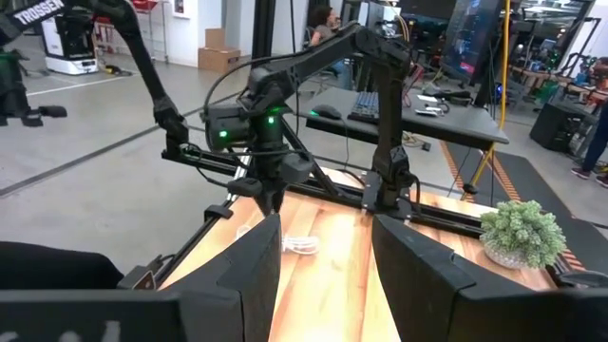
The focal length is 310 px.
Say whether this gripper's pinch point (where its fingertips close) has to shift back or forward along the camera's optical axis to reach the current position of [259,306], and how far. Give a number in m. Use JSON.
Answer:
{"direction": "back", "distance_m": 0.039}

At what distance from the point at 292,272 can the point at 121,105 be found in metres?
3.901

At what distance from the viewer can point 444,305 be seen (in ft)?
0.212

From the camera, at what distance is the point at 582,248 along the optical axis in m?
2.239

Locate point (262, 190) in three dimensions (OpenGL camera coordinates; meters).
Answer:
(-0.070, -0.031, -0.549)

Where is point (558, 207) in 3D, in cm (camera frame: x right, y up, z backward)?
(233.2, -31.4, -276.3)

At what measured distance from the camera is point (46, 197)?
2039mm

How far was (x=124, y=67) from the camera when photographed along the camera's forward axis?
481.9 centimetres

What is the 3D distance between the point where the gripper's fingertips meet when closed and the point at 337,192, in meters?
0.696

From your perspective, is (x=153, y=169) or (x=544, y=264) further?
(x=153, y=169)

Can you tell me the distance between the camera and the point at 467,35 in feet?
3.425

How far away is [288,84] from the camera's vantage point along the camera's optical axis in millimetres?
513

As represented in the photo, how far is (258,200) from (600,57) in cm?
570.5

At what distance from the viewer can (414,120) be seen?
1090mm

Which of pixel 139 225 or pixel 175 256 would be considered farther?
pixel 139 225

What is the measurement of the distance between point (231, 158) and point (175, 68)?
5302 millimetres

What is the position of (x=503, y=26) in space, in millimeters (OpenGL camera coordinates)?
(616, 449, -929)

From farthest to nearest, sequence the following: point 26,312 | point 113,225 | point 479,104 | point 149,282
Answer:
point 113,225
point 479,104
point 149,282
point 26,312

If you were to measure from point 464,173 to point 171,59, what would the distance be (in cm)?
527.1

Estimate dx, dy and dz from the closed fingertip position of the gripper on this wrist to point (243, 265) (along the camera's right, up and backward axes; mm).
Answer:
(-23, -2, 42)

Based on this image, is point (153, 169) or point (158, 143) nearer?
point (153, 169)

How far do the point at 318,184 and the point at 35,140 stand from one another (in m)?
3.045

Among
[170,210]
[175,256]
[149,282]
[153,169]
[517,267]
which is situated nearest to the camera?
[149,282]

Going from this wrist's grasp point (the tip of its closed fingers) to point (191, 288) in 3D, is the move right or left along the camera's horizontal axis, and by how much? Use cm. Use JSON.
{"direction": "left", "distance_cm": 3.1}

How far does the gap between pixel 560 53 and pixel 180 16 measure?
5.938m

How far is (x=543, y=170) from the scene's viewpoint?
3.513m

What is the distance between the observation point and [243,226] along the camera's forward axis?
66.7 cm
